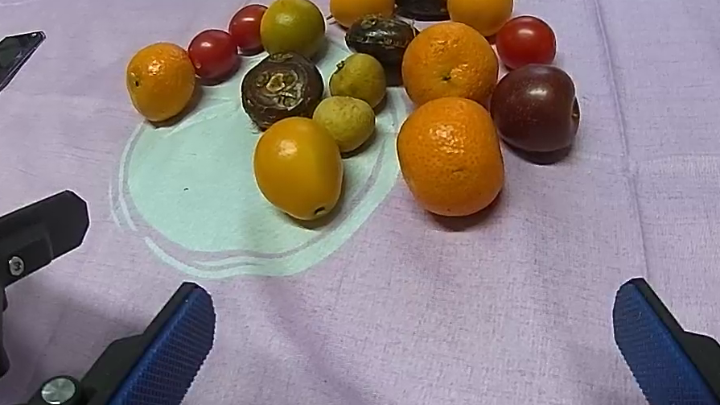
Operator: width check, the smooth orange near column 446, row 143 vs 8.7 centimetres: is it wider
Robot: No.
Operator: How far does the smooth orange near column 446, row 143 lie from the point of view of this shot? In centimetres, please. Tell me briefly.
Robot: The smooth orange near column 446, row 143 appears at a camera distance of 17.3 centimetres.
